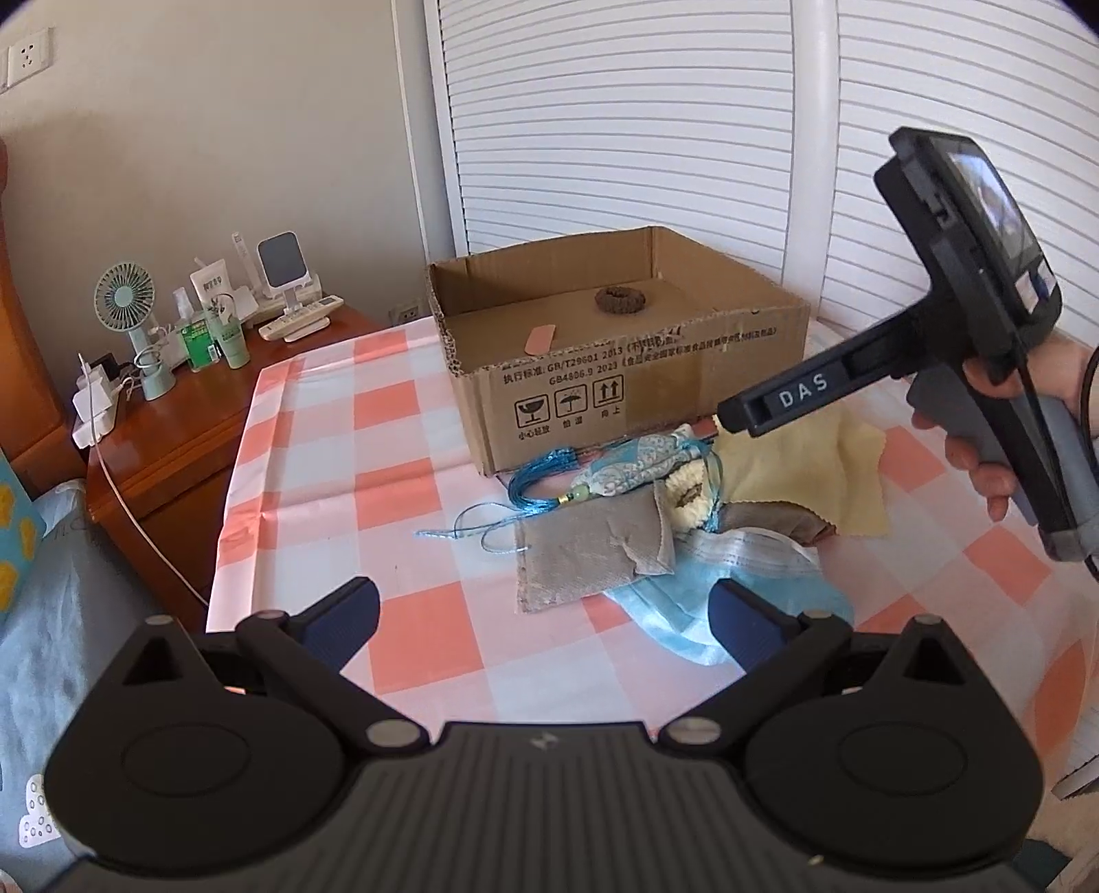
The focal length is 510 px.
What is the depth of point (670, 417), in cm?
33.8
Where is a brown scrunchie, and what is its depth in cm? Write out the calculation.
Pixel: (616, 299)
Endpoints: (595, 300), (645, 300)
Size in the image = 645 - 595 = 50 px
Real size: about 4.7 cm
Depth = focal length * real size / size in the image = 510 * 4.7 / 50 = 47.9 cm
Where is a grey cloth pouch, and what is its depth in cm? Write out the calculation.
Pixel: (589, 547)
Endpoints: (518, 568), (670, 526)
Size in the image = sqrt((670 - 518)^2 + (568 - 526)^2) = 158 px
Real size: about 8.2 cm
Depth = focal length * real size / size in the image = 510 * 8.2 / 158 = 26.5 cm
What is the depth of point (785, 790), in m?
0.045
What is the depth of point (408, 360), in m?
0.461
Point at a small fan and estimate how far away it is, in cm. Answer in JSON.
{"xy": [123, 292], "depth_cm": 51.9}
